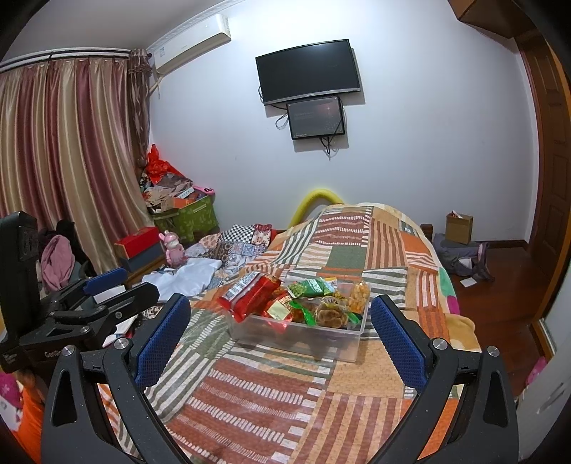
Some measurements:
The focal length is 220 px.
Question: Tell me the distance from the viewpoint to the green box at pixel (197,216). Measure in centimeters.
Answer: 178.9 centimeters

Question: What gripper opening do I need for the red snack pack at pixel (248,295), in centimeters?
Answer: 10.2 centimeters

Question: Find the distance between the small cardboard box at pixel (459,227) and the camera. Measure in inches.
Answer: 44.2 inches

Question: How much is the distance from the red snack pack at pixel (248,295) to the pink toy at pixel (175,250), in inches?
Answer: 38.0 inches

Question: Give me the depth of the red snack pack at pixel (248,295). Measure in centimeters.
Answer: 38.3 centimeters

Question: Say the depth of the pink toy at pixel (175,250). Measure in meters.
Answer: 1.179 meters

